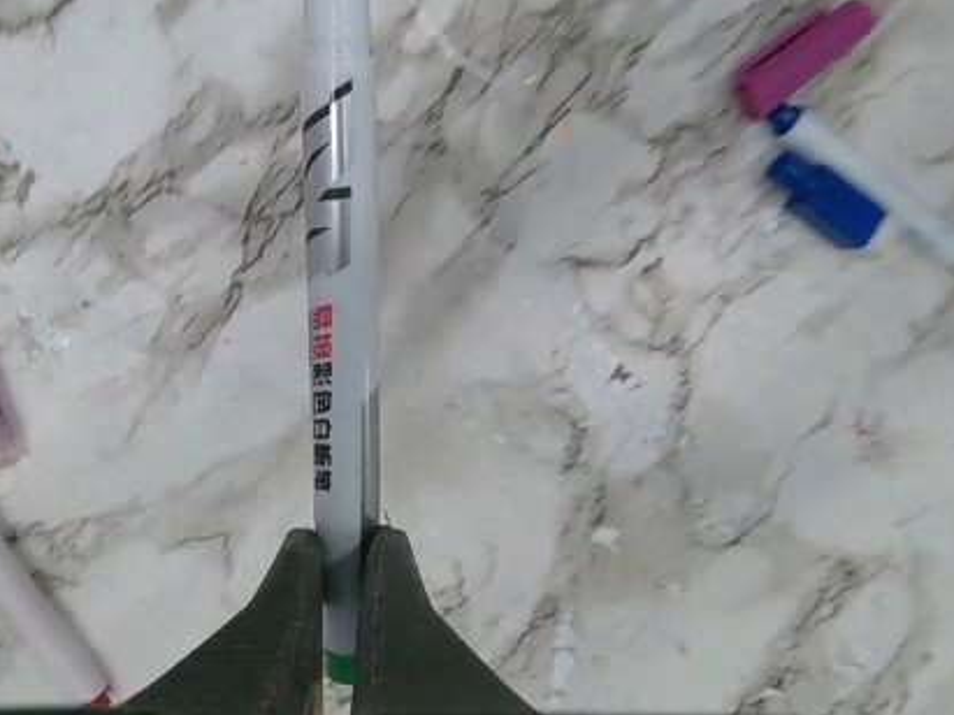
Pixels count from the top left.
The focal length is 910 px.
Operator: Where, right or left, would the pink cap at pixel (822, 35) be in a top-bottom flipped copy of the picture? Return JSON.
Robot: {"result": "right"}
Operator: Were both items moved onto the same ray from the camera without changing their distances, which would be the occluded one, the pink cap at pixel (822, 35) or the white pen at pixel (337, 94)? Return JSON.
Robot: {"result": "the pink cap"}
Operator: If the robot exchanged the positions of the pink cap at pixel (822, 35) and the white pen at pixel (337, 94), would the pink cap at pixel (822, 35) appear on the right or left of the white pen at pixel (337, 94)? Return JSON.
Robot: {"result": "left"}
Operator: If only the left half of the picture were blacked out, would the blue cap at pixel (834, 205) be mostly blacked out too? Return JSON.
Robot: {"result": "no"}
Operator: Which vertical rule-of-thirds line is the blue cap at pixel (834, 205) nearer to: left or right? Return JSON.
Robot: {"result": "right"}
